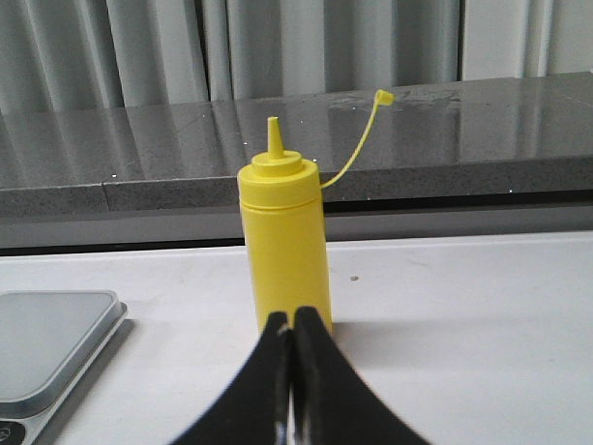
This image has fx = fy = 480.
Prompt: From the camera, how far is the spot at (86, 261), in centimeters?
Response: 61.5 centimeters

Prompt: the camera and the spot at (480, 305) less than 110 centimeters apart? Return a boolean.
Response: True

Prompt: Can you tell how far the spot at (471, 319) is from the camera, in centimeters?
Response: 43.4 centimeters

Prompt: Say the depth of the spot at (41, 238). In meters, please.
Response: 0.646 meters

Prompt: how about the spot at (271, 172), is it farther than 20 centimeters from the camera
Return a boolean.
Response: True

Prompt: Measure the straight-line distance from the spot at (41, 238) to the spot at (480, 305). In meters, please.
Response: 0.555 meters

